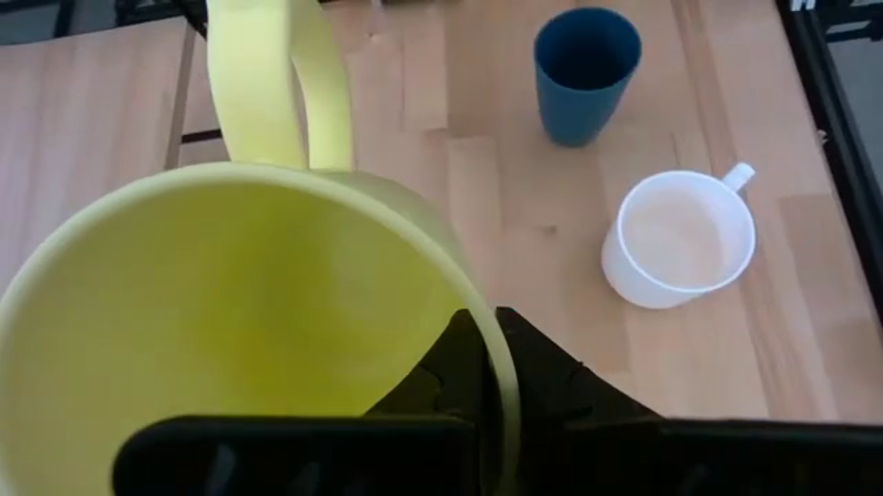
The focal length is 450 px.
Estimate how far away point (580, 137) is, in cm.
40.1
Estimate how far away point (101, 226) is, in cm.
7.8
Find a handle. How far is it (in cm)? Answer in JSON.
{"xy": [271, 36], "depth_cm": 7.8}
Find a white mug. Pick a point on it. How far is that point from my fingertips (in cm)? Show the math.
Where the fingertips would meet: at (486, 330), depth ≈ 11.0 cm
White mug: at (679, 243), depth ≈ 37.2 cm
Ahead = object depth - fingertip depth = 37.2 - 11.0 = 26.2 cm
Right of the fingertips ≈ 18.6 cm
Down from the fingertips ≈ -2.7 cm
Straight-line distance = √(ahead² + right² + down²) = √(26.2² + 18.6² + (-2.7)²) = 32.2 cm
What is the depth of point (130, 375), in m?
0.104
